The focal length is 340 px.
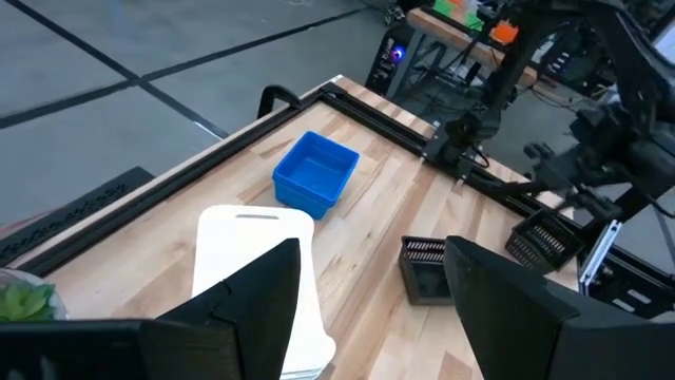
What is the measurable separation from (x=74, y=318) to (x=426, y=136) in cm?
83.4

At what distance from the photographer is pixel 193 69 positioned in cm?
227.6

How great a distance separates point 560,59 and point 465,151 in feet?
6.384

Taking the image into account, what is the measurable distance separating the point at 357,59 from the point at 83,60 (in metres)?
2.167

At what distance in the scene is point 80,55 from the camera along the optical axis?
2.012 m

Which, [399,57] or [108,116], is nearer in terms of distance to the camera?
[108,116]

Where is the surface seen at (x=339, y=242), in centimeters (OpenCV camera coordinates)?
(-0.3, 8.5, 59.6)

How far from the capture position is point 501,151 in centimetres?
274.0

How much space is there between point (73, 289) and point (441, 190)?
0.694 meters

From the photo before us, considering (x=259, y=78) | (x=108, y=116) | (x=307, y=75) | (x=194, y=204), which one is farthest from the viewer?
(x=307, y=75)

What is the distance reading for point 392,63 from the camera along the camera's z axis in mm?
2689

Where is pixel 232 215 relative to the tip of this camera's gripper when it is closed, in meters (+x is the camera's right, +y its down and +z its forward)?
(-0.144, 0.009, 0.314)

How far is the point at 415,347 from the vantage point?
502 mm

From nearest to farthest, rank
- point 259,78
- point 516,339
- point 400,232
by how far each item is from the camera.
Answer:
point 516,339, point 400,232, point 259,78

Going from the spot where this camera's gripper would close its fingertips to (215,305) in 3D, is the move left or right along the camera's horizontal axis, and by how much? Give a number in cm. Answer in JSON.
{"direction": "left", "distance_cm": 3.3}

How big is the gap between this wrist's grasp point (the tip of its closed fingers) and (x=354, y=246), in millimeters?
496

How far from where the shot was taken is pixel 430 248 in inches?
23.80

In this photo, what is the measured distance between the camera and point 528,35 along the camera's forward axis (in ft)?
2.081

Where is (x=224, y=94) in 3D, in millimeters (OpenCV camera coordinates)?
(-750, -635, 2186)

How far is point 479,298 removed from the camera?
0.083 metres

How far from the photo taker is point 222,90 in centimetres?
221.5

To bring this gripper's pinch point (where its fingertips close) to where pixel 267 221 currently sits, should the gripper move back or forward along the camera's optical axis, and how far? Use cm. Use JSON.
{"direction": "forward", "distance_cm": 33.4}

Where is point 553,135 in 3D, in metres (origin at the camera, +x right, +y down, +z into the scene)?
(2.047, -0.557, 3.267)

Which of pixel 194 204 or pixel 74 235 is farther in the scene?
pixel 194 204

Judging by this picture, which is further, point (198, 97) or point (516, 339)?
point (198, 97)

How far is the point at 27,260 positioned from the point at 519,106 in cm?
397.8

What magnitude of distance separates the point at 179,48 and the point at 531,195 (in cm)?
247.9
